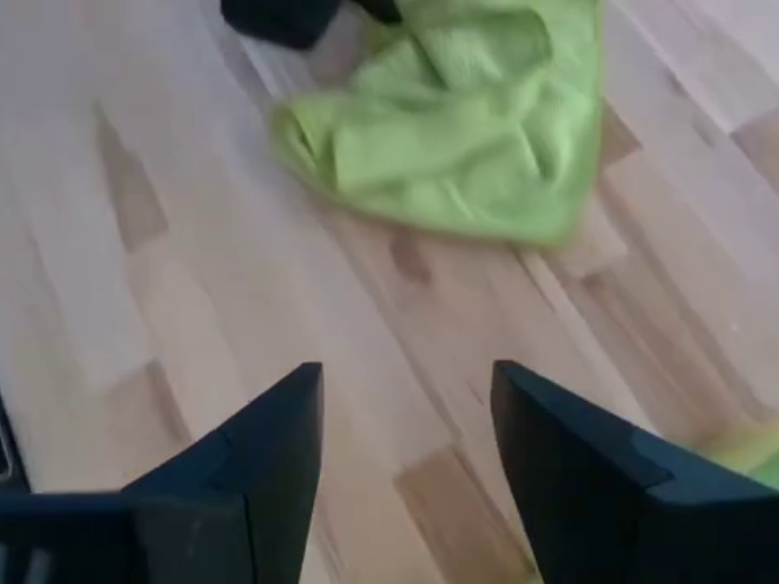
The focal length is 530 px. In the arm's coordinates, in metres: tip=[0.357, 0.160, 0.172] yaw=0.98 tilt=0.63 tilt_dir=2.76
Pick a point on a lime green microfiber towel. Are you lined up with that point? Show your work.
Lime green microfiber towel: pixel (448, 146)
Where the gripper would land, going straight down: (425, 413)
Offset right in the picture ≈ 0.017 m
Offset up in the picture ≈ 0.146 m
Picture right, in the arm's axes = (cos(yaw), sin(yaw)) = (cos(0.98), sin(0.98)) = (0.557, 0.830)
Picture up, in the arm's axes = (-sin(yaw), cos(yaw)) = (-0.830, 0.557)
Move = offset right · picture right + offset up · picture up = 0.017 · (0.557, 0.830) + 0.146 · (-0.830, 0.557) = (-0.112, 0.095) m
Target = tip + move = (0.357, 0.160) + (-0.112, 0.095) = (0.245, 0.255) m
Distance to move = √((-0.112)² + 0.095²) = 0.147 m
Lined up (within 0.02 m)? 0.147 ≥ 0.02, so no
